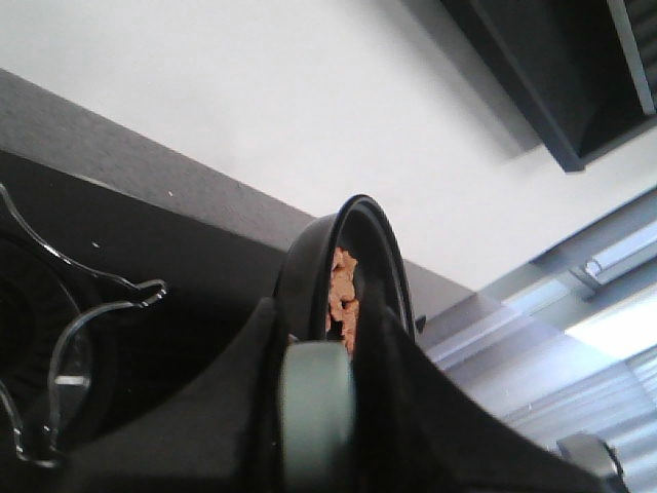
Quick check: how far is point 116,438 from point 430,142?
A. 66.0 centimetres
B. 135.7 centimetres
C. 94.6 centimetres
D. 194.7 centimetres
A. 66.0 centimetres
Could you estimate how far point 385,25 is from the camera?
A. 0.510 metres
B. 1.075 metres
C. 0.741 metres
A. 0.510 metres
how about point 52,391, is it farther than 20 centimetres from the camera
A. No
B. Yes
B. Yes
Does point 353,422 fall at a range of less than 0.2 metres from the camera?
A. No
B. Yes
B. Yes
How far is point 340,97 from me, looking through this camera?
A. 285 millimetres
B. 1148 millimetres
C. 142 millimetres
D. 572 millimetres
D. 572 millimetres
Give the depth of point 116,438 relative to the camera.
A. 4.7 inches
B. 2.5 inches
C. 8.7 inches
B. 2.5 inches
